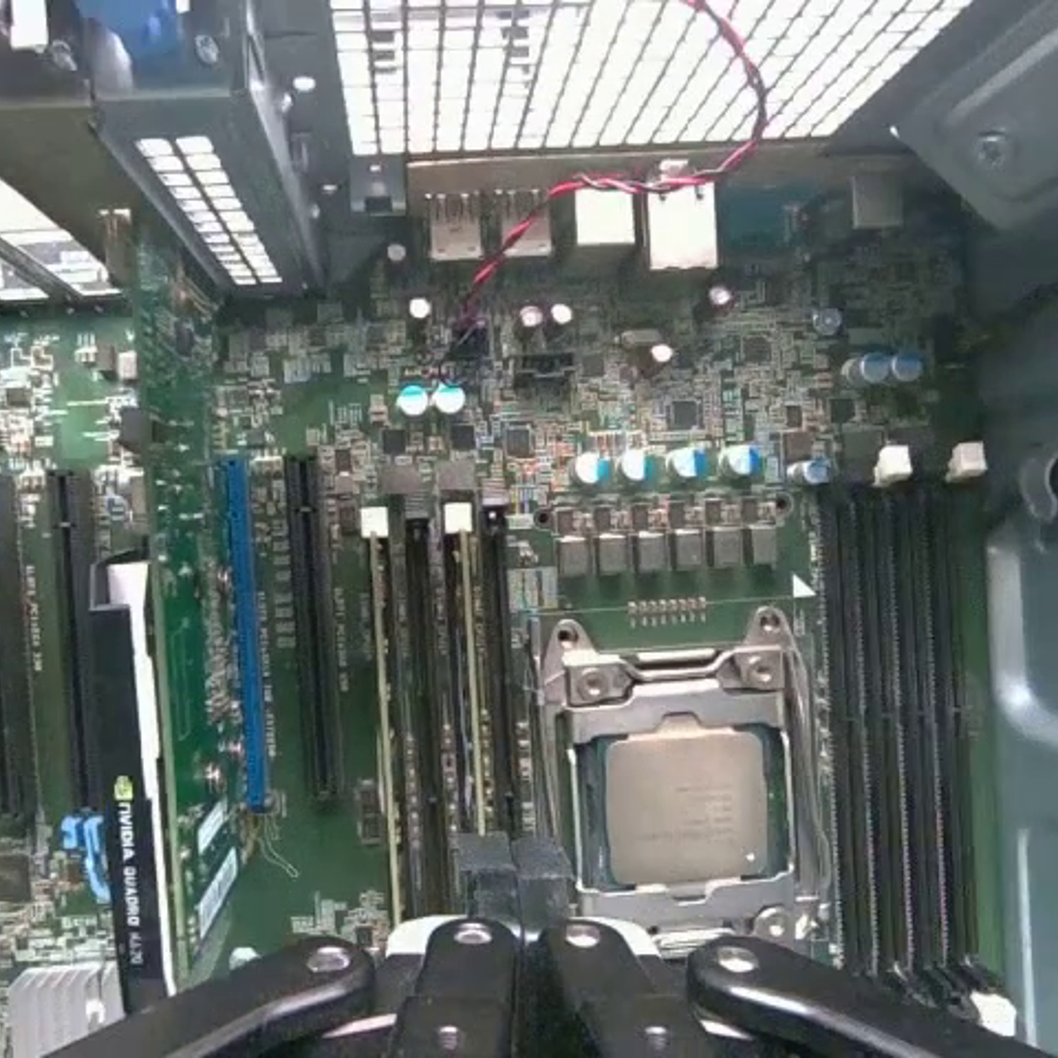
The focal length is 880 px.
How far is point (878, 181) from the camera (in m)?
0.215
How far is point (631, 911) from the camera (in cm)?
23.4
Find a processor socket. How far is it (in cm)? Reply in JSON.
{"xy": [688, 796], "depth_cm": 23.4}
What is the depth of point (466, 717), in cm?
23.5
